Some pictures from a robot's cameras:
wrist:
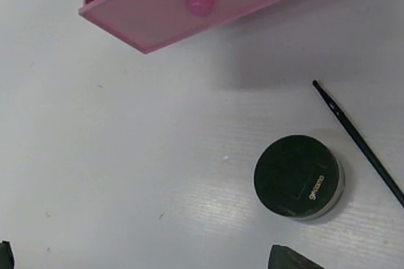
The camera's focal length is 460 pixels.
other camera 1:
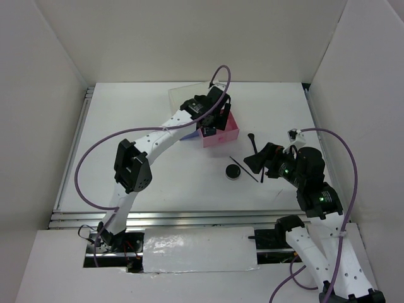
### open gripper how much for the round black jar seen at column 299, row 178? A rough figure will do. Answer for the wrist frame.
around 6 centimeters

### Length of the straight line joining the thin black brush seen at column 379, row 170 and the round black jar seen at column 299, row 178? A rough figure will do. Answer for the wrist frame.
around 6 centimeters

